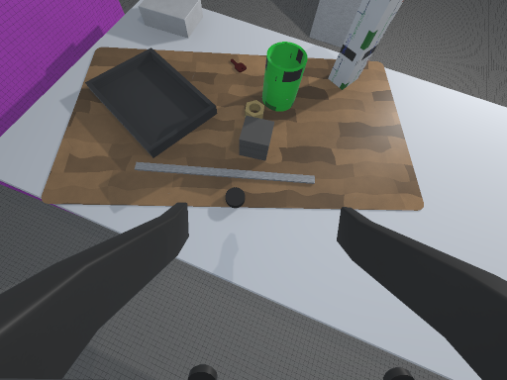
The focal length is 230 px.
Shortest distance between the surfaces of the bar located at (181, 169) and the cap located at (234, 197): 21 mm
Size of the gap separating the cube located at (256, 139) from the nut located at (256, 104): 25 mm
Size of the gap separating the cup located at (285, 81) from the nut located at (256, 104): 13 mm
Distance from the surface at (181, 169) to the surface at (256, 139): 128 mm
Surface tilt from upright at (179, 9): 90 degrees
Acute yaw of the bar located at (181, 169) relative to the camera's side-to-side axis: 3 degrees
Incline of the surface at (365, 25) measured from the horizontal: 90 degrees
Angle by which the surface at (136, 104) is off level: 0 degrees
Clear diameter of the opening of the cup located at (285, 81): 55 mm
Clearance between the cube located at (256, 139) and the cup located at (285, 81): 61 mm
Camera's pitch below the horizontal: 68 degrees
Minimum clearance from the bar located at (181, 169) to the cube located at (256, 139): 22 mm
